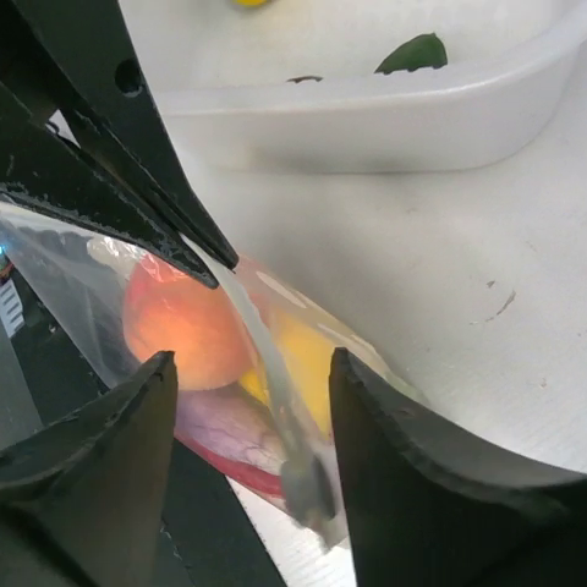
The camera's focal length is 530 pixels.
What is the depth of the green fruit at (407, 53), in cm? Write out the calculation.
Real size ≈ 3.9 cm
Edge pixels: (387, 56), (444, 49)
Size in the image = sqrt((444 - 387)^2 + (56 - 49)^2) = 57 px
Depth = focal length * real size / size in the image = 530 * 3.9 / 57 = 36.3 cm
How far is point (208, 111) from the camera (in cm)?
28.9
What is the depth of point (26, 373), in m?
0.484
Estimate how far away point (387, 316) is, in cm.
37.1
